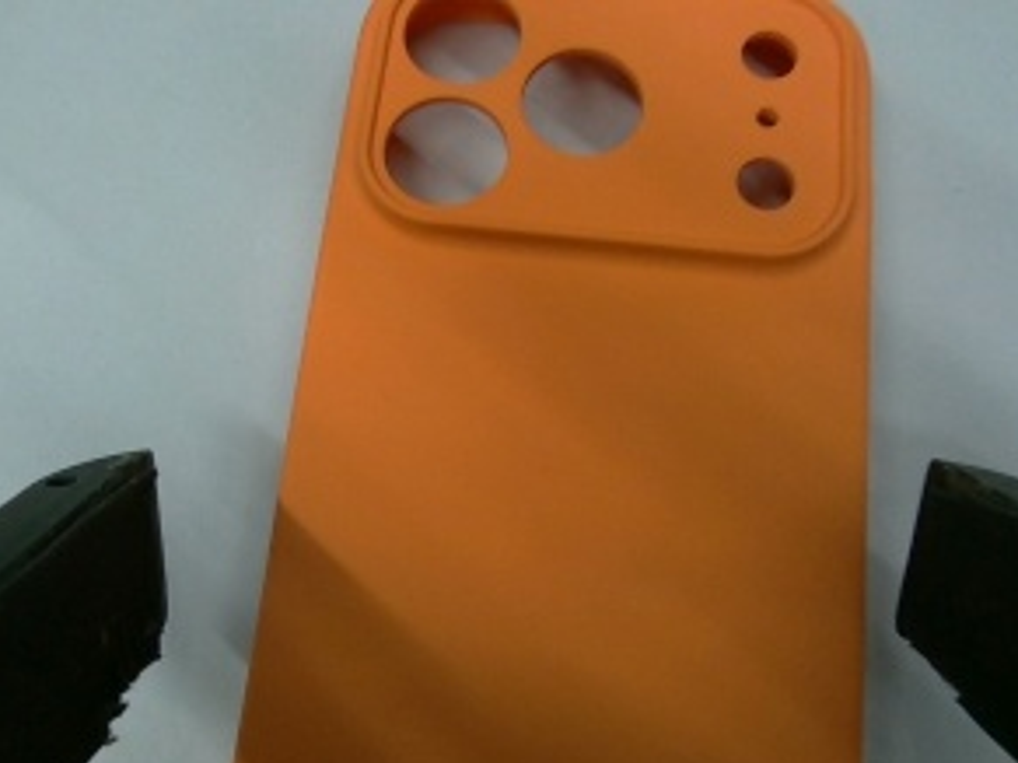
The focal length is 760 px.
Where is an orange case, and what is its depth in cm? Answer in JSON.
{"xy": [561, 638], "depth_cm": 8.0}
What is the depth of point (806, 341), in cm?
10.0
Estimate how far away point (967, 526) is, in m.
0.075
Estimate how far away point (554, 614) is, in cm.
8.0
